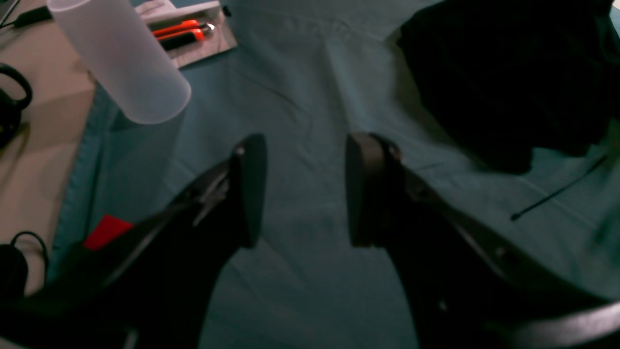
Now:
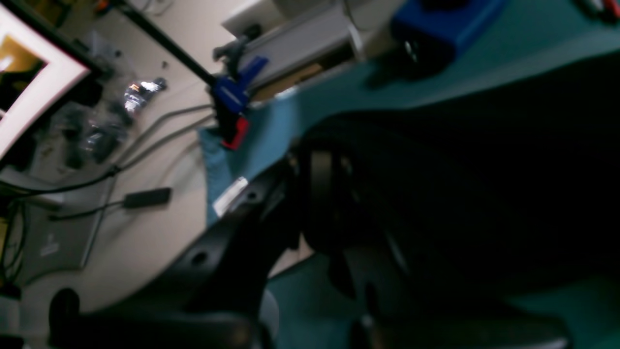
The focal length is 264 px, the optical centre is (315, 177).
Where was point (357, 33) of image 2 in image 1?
out of view
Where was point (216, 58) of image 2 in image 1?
out of view
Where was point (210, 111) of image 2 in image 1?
out of view
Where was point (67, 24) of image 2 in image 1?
out of view
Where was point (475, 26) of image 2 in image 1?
out of view
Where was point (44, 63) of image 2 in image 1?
out of view
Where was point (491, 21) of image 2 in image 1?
out of view
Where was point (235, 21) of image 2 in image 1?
out of view
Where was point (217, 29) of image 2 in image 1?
out of view
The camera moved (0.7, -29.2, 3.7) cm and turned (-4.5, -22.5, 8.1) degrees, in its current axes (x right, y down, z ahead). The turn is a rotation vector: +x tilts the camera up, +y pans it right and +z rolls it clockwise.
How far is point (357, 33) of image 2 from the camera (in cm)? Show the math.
In image 1: out of view, so can't triangulate
Estimated depth ≈ 42.1 cm
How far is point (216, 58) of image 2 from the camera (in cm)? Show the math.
In image 1: out of view, so can't triangulate
Estimated depth ≈ 51.9 cm
